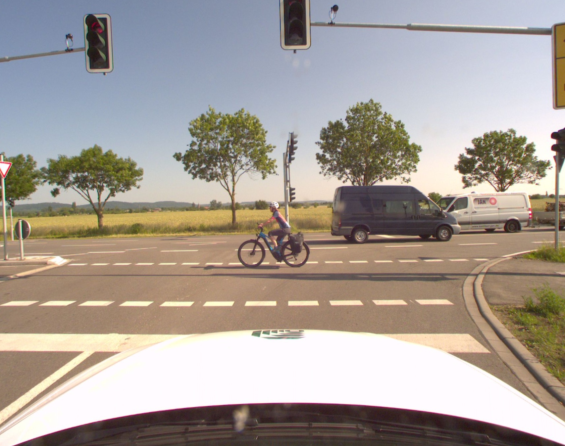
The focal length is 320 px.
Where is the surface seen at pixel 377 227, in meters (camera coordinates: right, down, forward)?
(4.19, 0.16, 14.37)

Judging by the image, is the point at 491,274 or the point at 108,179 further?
the point at 108,179

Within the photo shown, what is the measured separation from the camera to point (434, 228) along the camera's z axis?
14.5 m

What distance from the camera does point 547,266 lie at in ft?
26.4

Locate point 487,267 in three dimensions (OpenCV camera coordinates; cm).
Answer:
(490, 104, 791)

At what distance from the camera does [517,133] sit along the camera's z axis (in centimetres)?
3200

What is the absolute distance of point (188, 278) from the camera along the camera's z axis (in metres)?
7.32

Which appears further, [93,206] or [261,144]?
[93,206]

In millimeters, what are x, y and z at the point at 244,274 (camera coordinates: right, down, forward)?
(-917, 1206, 7766)

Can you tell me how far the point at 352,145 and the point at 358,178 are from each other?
3546 millimetres

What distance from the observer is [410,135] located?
104 feet

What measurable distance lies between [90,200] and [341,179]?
2791 cm

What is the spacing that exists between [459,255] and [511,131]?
99.5 ft

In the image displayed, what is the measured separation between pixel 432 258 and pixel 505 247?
13.8ft

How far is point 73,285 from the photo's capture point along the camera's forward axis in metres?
6.69

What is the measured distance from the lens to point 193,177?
34.7m

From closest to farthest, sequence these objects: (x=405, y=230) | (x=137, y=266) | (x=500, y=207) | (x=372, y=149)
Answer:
(x=137, y=266) < (x=405, y=230) < (x=500, y=207) < (x=372, y=149)

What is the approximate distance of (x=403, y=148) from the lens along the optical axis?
3140cm

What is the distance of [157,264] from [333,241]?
8.72 meters

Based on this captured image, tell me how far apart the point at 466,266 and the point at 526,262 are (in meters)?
1.75

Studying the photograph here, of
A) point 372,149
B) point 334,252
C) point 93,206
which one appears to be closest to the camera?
point 334,252

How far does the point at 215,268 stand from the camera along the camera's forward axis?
8585 mm

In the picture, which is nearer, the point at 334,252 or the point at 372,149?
the point at 334,252
